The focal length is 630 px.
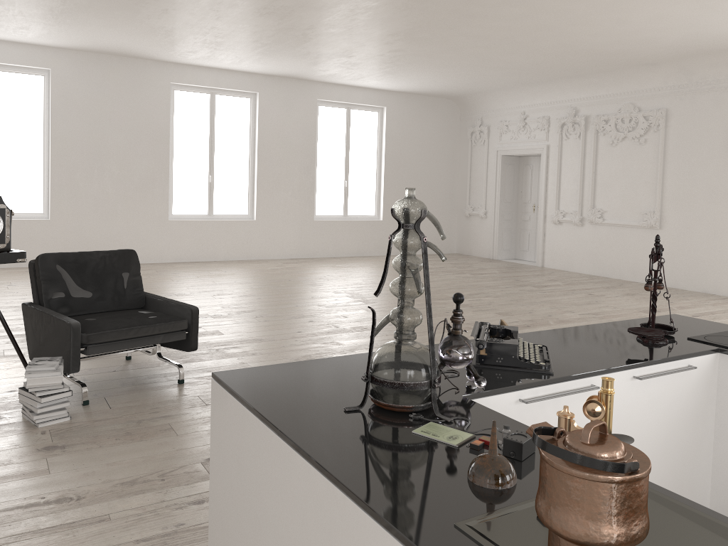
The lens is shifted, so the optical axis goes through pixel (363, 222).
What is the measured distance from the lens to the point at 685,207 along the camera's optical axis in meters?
10.7

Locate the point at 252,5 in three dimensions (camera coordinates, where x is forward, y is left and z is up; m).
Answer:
(7.98, 1.42, 2.76)

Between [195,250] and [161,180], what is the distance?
1.52 m

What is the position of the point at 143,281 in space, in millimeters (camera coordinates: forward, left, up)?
(9680, 3389, -911)

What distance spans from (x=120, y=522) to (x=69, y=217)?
9.46 meters

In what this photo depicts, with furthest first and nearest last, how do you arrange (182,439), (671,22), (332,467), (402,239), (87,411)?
(671,22), (87,411), (182,439), (402,239), (332,467)

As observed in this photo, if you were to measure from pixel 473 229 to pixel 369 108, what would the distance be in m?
3.87

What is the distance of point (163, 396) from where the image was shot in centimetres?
452

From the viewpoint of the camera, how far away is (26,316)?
4719 mm

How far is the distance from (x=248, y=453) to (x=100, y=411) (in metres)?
2.78

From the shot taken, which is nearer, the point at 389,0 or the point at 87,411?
the point at 87,411

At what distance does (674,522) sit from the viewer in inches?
49.6

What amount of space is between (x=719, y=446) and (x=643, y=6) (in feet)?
20.3

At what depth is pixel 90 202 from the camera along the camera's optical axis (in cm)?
1137

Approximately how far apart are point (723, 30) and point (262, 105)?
8.26 metres

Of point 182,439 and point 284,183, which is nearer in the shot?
point 182,439

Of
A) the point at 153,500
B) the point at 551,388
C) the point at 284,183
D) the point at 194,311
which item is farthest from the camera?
the point at 284,183

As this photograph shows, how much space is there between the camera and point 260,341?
620 cm

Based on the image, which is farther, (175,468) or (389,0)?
(389,0)

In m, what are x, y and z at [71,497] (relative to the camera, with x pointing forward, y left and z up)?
(3.04, 1.41, -1.33)

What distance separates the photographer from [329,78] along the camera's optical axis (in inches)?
516

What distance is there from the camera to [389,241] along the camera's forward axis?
1.85m

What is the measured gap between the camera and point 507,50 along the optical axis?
1006 cm
